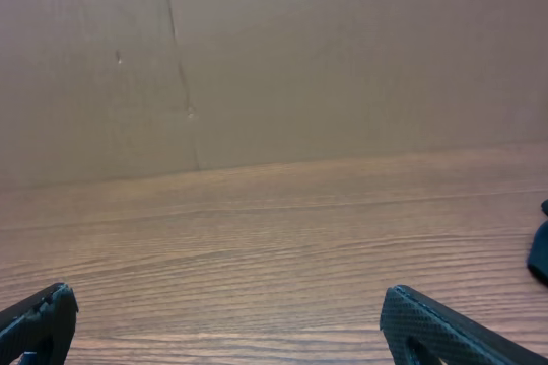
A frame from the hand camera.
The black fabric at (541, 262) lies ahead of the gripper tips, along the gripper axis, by 18.7cm.
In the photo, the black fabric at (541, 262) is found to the right of the gripper.
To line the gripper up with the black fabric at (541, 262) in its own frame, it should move 30.3cm right and 13.2cm down.
